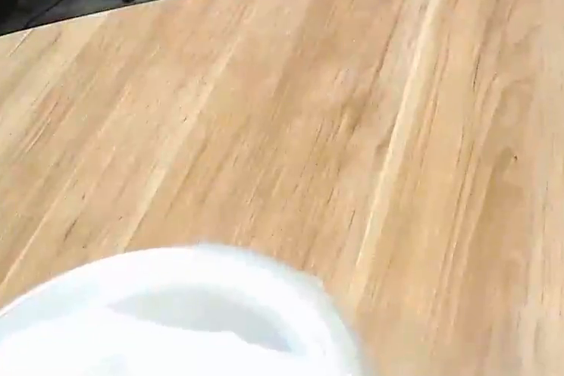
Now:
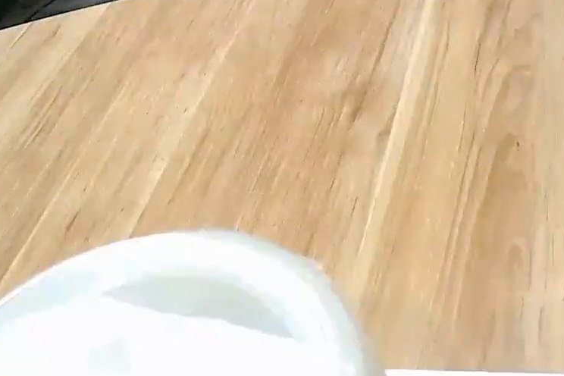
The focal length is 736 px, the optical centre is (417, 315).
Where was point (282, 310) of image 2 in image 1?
[281, 323]
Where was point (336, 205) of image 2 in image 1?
[334, 216]
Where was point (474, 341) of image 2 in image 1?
[470, 354]
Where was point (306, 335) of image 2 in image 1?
[305, 349]
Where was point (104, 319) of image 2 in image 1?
[104, 331]
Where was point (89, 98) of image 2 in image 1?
[89, 106]
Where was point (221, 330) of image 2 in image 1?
[221, 343]
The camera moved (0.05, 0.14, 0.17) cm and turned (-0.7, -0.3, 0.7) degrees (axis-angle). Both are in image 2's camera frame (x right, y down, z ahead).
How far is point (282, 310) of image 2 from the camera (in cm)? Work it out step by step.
Match in image 1: (281, 323)
Lens distortion: small
Corrected for the turn = (281, 323) rotated by (0.7, 0.3, -0.7) degrees = (285, 316)
Shift in y = 316 − 310 = 6 px, too small to triangulate
Depth ≈ 14.8 cm
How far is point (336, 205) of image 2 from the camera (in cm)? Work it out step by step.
Match in image 1: (334, 216)
Lens distortion: small
Corrected for the turn = (334, 216) rotated by (0.7, 0.3, -0.7) degrees = (337, 208)
Shift in y = 208 − 205 = 3 px, too small to triangulate
Depth ≈ 48.3 cm
